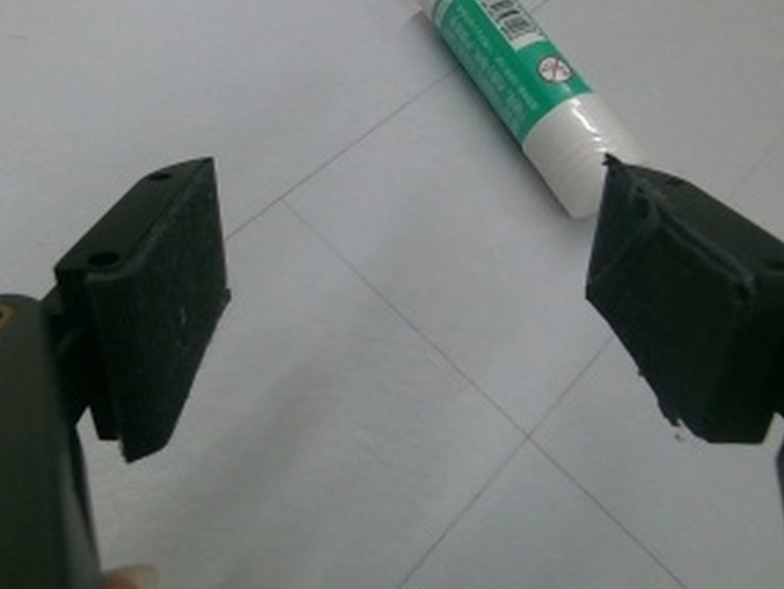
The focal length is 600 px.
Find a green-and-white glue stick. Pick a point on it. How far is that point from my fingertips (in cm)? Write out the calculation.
Where the fingertips would meet: pixel (395, 233), depth: about 10.8 cm
Green-and-white glue stick: pixel (515, 59), depth: about 17.2 cm
Ahead = object depth - fingertip depth = 17.2 - 10.8 = 6.4 cm
Right of the fingertips: about 3.8 cm
Down from the fingertips: about -5.3 cm
Distance = sqrt(ahead^2 + right^2 + down^2) = sqrt(6.4^2 + 3.8^2 + (-5.3)^2) = 9.1 cm
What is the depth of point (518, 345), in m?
0.157
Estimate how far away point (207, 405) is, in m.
0.144
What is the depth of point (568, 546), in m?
0.136
